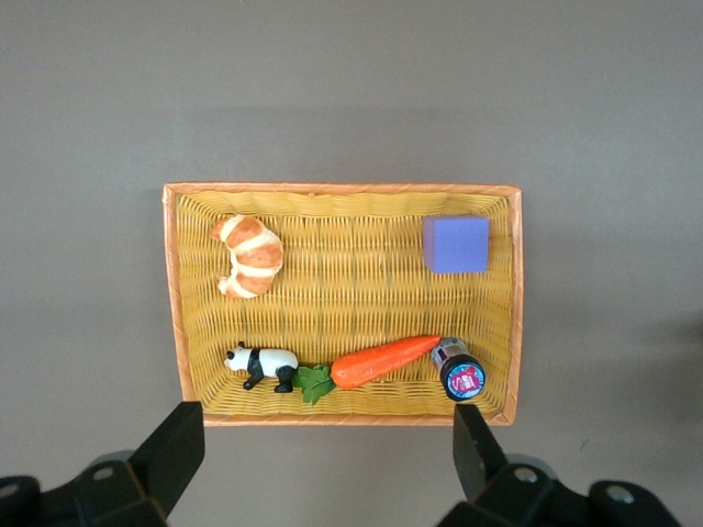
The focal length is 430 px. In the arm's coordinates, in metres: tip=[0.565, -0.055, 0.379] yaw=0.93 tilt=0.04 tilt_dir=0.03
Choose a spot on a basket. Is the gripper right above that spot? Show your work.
Basket: at (355, 288)
Where the gripper would land: (340, 282)
Offset right in the picture: about 0.020 m
Offset up in the picture: about -0.008 m
Picture right, in the arm's axes = (cos(yaw), sin(yaw)) = (cos(0.93), sin(0.93)) = (0.598, 0.802)
Picture up, in the arm's axes = (-sin(yaw), cos(yaw)) = (-0.802, 0.598)
Move = offset right * picture right + offset up * picture up = 0.020 * (0.598, 0.802) + (-0.008) * (-0.802, 0.598) = (0.018, 0.011) m
New position = tip + move = (0.565, -0.055) + (0.018, 0.011) = (0.583, -0.044) m
Distance to move = sqrt(0.018^2 + 0.011^2) = 0.021 m
Lined up (within 0.02 m)? 0.021 >= 0.02, so no
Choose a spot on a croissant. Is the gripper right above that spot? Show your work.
Croissant: at (255, 247)
Where the gripper would land: (340, 282)
Offset right in the picture: about -0.094 m
Offset up in the picture: about 0.049 m
Picture right, in the arm's axes = (cos(yaw), sin(yaw)) = (cos(0.93), sin(0.93)) = (0.598, 0.802)
Picture up, in the arm's axes = (-sin(yaw), cos(yaw)) = (-0.802, 0.598)
Move = offset right * picture right + offset up * picture up = -0.094 * (0.598, 0.802) + 0.049 * (-0.802, 0.598) = (-0.096, -0.046) m
New position = tip + move = (0.565, -0.055) + (-0.096, -0.046) = (0.469, -0.101) m
Distance to move = sqrt((-0.096)^2 + (-0.046)^2) = 0.106 m
Lined up (within 0.02 m)? 0.106 >= 0.02, so no
